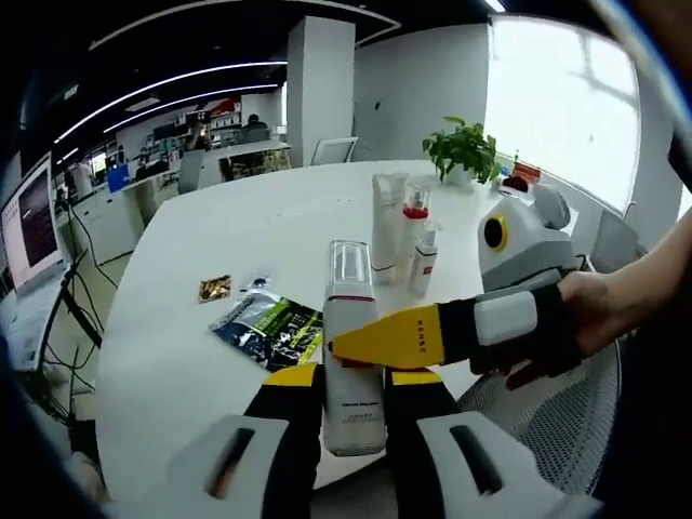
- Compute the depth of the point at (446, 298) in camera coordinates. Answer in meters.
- The depth of the point at (446, 298) is 0.368 meters.
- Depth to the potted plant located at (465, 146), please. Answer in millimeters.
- The range from the camera to the potted plant located at (465, 146) is 833 millimeters.
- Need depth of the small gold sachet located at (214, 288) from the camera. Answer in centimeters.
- The small gold sachet located at (214, 288) has a depth from the camera of 36.9 centimeters.
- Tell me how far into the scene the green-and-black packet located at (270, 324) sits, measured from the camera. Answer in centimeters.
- The range from the camera to the green-and-black packet located at (270, 324) is 31.0 centimeters.
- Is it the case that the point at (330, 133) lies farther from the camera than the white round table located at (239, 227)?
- Yes
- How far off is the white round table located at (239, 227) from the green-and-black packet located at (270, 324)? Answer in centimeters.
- A string stretched from the green-and-black packet located at (270, 324) to the white round table located at (239, 227) would measure 36.8 centimeters.
